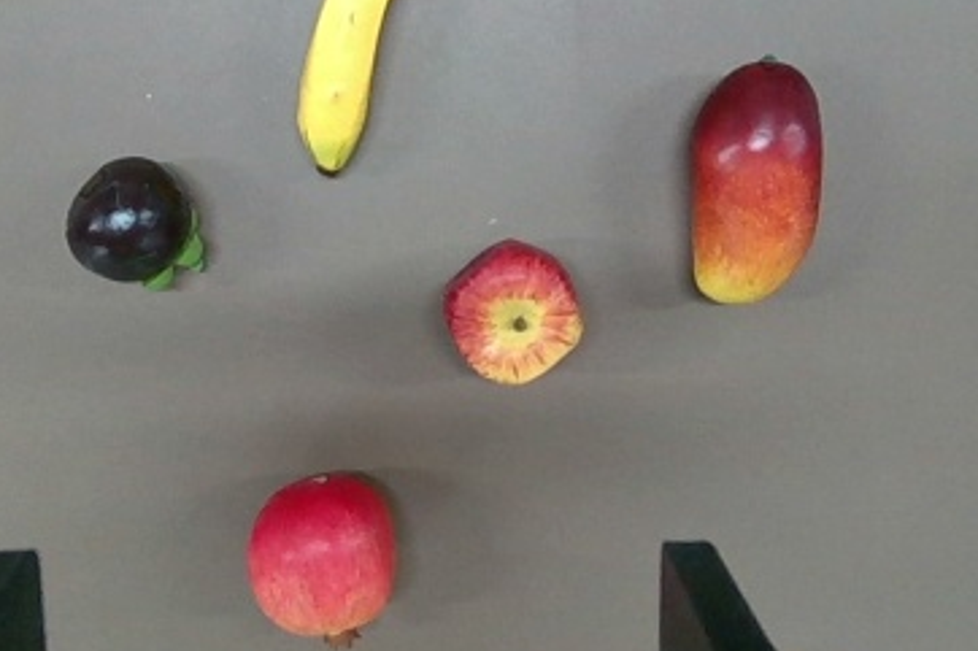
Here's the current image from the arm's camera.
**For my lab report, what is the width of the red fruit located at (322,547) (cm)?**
7.3

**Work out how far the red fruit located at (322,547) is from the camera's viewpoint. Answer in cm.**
50.9

